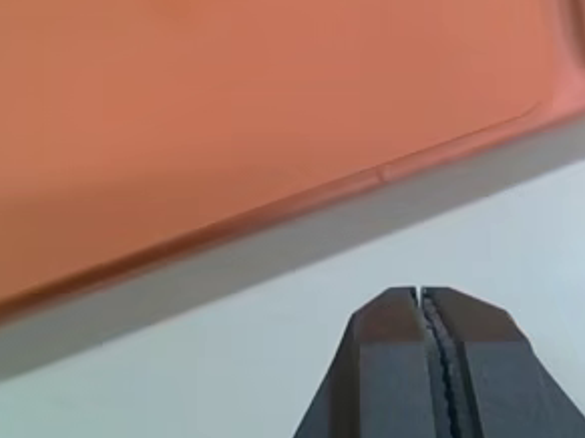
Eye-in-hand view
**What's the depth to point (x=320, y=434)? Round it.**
7 cm

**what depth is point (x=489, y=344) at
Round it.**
7 cm

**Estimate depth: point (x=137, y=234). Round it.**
15 cm

